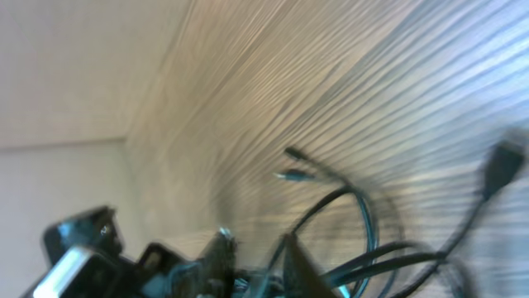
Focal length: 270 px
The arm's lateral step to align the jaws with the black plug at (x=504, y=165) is 16 centimeters to the right.
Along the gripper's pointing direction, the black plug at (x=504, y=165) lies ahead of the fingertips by 8 centimeters.
